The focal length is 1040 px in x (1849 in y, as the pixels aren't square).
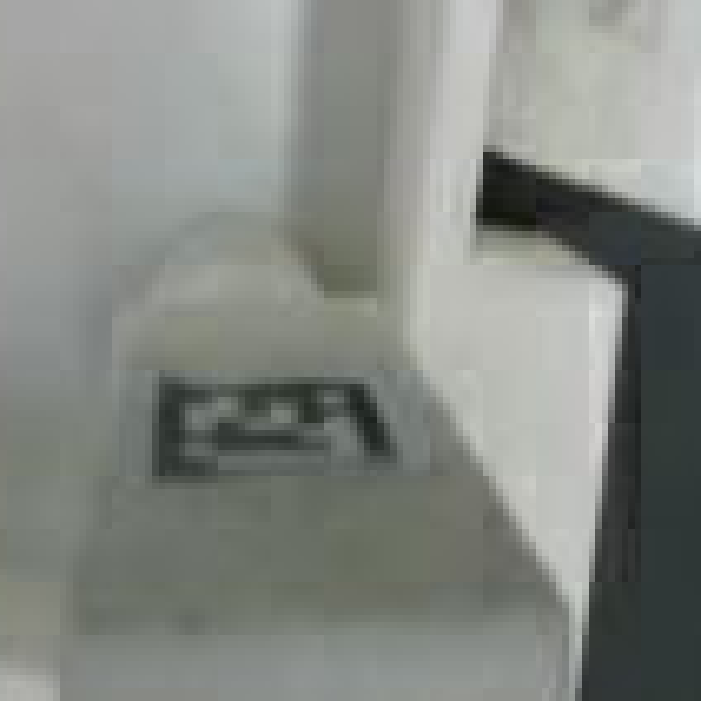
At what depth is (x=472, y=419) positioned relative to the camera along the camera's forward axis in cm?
13.8

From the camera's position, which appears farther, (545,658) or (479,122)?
(479,122)

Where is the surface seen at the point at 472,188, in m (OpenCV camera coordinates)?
(0.015, -0.011, 0.136)

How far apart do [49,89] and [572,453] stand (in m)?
0.080

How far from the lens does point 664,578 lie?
17.7 cm

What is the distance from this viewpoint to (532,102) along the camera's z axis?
13.6cm

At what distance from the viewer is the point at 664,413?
0.174m

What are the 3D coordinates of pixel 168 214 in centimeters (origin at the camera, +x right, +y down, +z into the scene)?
(-2.7, -1.2, 15.7)

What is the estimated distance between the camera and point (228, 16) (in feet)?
0.510

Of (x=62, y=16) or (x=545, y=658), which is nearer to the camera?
(x=545, y=658)

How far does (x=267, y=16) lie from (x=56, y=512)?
0.054 m

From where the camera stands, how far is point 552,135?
5.40 inches

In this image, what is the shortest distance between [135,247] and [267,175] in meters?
0.021

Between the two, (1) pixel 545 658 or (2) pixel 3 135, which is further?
(2) pixel 3 135

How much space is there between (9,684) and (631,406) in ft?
0.327

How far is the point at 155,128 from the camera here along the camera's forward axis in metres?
0.155

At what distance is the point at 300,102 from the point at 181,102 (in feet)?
0.059

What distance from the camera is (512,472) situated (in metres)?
0.139

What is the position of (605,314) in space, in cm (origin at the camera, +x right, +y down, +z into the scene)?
(3.2, -0.2, 13.9)

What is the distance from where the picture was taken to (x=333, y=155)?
0.525ft
